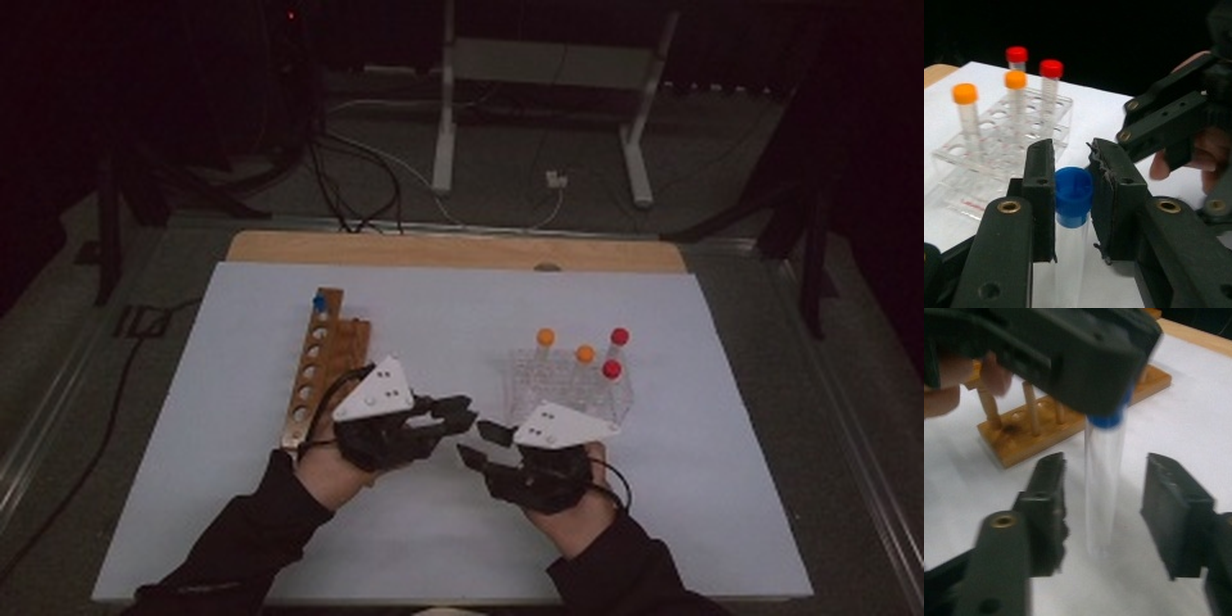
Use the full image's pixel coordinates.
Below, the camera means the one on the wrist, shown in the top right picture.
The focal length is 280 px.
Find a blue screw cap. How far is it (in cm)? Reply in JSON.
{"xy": [1072, 195], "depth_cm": 8.7}
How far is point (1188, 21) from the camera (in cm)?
70.0
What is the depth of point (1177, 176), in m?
0.34
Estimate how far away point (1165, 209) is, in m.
0.07
